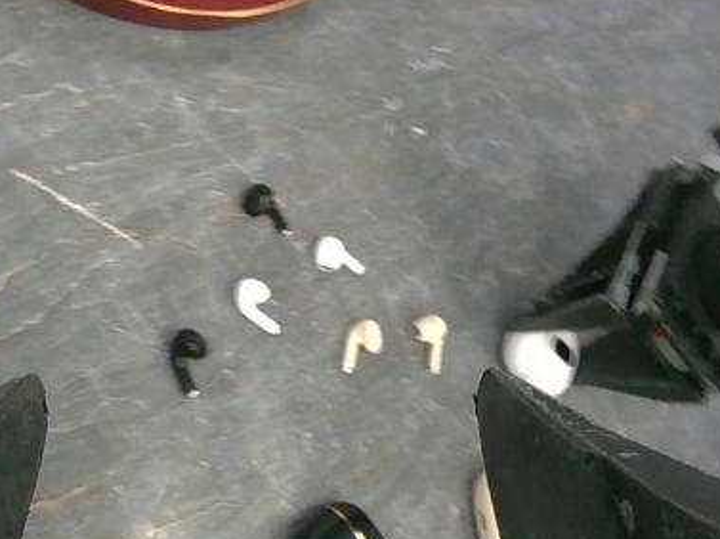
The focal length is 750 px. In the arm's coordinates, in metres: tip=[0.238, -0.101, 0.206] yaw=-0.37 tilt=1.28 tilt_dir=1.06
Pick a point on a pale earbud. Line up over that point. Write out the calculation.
Pale earbud: at (365, 335)
Where the gripper would land: (66, 490)
Error right in the image ≈ 0.149 m
Error up in the image ≈ 0.087 m
Image right, in the arm's axes = (cos(yaw), sin(yaw)) = (cos(-0.37), sin(-0.37)) = (0.932, -0.362)
Image up, in the arm's axes = (-sin(yaw), cos(yaw)) = (0.362, 0.932)
Move = error right × image right + error up × image up = 0.149 × (0.932, -0.362) + 0.087 × (0.362, 0.932) = (0.170, 0.027) m
Goal = tip + move = (0.238, -0.101) + (0.170, 0.027) = (0.408, -0.074) m
Length of the move = √(0.170² + 0.027²) = 0.172 m
Lined up before moving (within 0.02 m)? 0.172 ≥ 0.02, so no
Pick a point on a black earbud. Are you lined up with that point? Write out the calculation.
Black earbud: at (188, 346)
Where the gripper would land: (66, 490)
Error right in the image ≈ 0.049 m
Error up in the image ≈ 0.067 m
Image right, in the arm's axes = (cos(yaw), sin(yaw)) = (cos(-0.37), sin(-0.37)) = (0.932, -0.362)
Image up, in the arm's axes = (-sin(yaw), cos(yaw)) = (0.362, 0.932)
Move = error right × image right + error up × image up = 0.049 × (0.932, -0.362) + 0.067 × (0.362, 0.932) = (0.070, 0.045) m
Goal = tip + move = (0.238, -0.101) + (0.070, 0.045) = (0.308, -0.056) m
Length of the move = √(0.070² + 0.045²) = 0.083 m
Lined up (within 0.02 m)? 0.083 ≥ 0.02, so no
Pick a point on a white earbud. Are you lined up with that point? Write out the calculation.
White earbud: at (251, 297)
Where the gripper would land: (66, 490)
Error right in the image ≈ 0.082 m
Error up in the image ≈ 0.098 m
Image right, in the arm's axes = (cos(yaw), sin(yaw)) = (cos(-0.37), sin(-0.37)) = (0.932, -0.362)
Image up, in the arm's axes = (-sin(yaw), cos(yaw)) = (0.362, 0.932)
Move = error right × image right + error up × image up = 0.082 × (0.932, -0.362) + 0.098 × (0.362, 0.932) = (0.112, 0.062) m
Goal = tip + move = (0.238, -0.101) + (0.112, 0.062) = (0.350, -0.039) m
Length of the move = √(0.112² + 0.062²) = 0.128 m
Lined up (within 0.02 m)? 0.128 ≥ 0.02, so no
